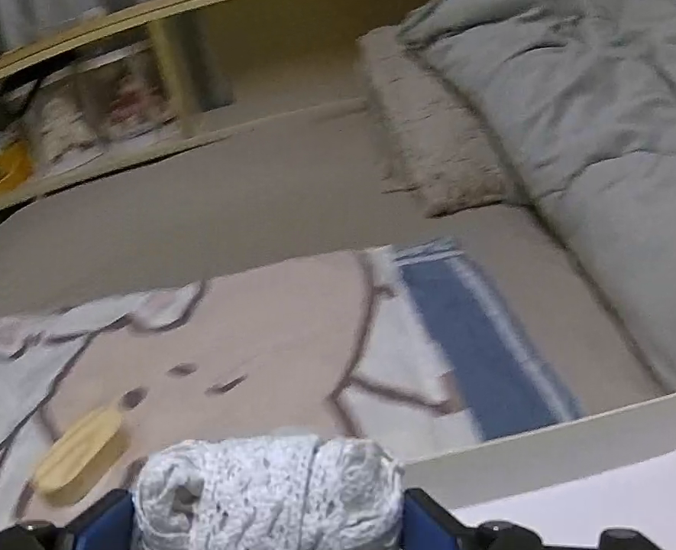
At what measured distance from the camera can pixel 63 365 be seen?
526 mm

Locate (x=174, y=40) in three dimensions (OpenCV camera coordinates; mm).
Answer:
(-318, -491, 1065)

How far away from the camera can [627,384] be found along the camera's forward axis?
0.416 m

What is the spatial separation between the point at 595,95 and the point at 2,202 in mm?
1127

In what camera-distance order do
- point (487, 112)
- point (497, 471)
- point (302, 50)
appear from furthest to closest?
point (302, 50) > point (487, 112) > point (497, 471)

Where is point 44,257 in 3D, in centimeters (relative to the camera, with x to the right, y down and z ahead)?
(-45.0, -3.8, 79.8)

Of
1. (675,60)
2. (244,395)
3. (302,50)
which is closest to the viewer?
(244,395)

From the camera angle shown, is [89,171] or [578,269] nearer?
[578,269]

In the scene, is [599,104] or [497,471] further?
[599,104]

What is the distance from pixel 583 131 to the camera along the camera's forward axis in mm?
550

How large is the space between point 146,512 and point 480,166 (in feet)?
2.191

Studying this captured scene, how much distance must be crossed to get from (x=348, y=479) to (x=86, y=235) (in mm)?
813

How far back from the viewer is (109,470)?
40.2 cm

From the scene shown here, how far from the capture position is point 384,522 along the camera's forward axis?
11.9cm

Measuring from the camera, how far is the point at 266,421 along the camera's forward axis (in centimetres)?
42.1

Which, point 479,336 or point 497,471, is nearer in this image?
point 497,471

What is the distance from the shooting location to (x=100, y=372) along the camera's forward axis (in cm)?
50.8

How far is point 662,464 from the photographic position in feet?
1.025

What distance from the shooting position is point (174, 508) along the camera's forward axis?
0.118 m

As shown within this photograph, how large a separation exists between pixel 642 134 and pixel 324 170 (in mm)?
494

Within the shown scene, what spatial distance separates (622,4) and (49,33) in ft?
3.965

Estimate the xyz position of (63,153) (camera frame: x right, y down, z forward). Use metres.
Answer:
(-0.582, -0.280, 1.111)

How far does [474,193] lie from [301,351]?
358mm
